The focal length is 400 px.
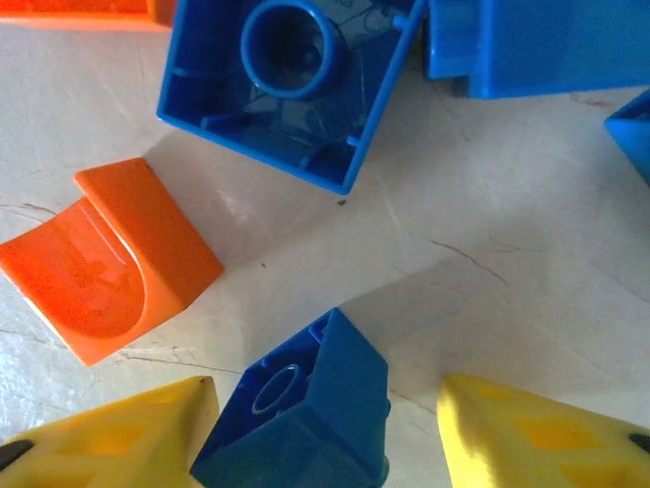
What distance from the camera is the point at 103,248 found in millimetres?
83

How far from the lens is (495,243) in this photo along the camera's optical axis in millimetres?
80

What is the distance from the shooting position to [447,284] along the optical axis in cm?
8.4

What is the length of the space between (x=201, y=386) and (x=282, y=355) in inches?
0.74

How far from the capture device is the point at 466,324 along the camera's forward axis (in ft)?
0.28

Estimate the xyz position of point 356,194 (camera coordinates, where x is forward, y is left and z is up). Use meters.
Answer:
(0.081, -0.007, 0.010)

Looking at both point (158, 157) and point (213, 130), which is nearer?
point (213, 130)

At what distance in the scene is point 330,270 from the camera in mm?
88

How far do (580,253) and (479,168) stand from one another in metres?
0.03

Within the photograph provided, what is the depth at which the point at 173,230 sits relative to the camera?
0.08 meters

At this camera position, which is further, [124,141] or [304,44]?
[124,141]

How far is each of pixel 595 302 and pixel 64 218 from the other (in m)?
0.11

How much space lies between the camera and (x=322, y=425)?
0.06m

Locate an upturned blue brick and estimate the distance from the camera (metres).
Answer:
(289, 86), 0.059 metres

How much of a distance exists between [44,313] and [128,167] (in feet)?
0.12

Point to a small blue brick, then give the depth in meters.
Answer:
(305, 417), 0.062 meters

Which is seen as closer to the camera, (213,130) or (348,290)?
(213,130)

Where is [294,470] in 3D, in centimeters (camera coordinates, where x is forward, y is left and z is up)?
(6.5, 0.4, -3.7)

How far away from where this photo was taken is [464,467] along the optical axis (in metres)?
0.08
